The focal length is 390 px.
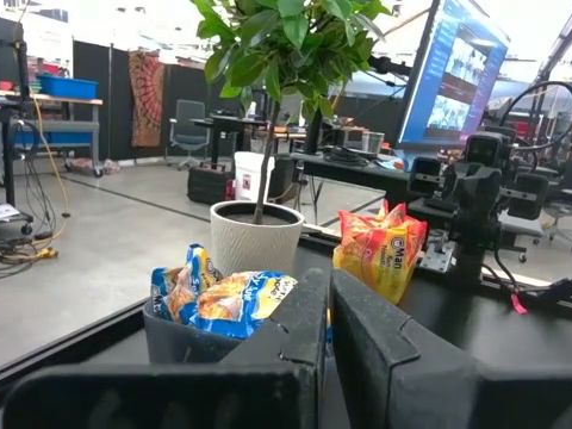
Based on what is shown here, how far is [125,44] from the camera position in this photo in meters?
5.426

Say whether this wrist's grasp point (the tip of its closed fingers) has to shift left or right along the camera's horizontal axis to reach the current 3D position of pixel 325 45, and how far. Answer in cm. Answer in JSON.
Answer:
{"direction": "right", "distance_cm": 2.9}

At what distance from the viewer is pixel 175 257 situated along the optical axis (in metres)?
2.819

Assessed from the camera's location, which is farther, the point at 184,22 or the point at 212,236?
the point at 184,22

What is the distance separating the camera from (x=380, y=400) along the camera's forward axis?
0.063m

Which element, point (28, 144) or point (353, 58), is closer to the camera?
point (353, 58)

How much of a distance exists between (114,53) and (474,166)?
5740 mm

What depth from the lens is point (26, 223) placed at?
2.954 m

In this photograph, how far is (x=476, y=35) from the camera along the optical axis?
45.15 inches

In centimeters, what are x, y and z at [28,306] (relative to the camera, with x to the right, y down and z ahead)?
(-132.7, 47.5, 198.7)

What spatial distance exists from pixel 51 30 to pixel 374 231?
543.7cm

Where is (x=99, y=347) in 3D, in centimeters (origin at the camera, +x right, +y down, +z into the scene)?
(-20.9, 14.9, 43.3)

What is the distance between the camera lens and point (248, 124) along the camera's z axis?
4.326m

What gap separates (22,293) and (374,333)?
252.7 cm

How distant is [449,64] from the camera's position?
1078 millimetres

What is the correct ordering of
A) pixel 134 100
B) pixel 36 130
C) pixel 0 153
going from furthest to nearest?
pixel 134 100, pixel 0 153, pixel 36 130

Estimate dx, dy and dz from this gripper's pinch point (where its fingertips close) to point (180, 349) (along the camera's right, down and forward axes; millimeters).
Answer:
(-112, 108, 255)

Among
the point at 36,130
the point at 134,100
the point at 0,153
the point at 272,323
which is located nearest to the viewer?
the point at 272,323

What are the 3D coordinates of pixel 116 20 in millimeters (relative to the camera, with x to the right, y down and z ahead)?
(-2298, -2621, 5249)

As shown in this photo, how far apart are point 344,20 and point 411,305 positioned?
1.467ft

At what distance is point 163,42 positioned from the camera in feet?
18.967

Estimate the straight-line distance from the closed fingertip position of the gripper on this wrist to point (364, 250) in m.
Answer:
0.514

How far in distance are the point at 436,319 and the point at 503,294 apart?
0.663 ft

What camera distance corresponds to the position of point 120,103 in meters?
5.448

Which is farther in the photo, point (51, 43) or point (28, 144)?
point (51, 43)

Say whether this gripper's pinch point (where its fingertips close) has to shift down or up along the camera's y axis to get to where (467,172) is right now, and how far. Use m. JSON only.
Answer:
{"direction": "up", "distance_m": 0.081}

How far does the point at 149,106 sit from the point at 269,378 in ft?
20.913
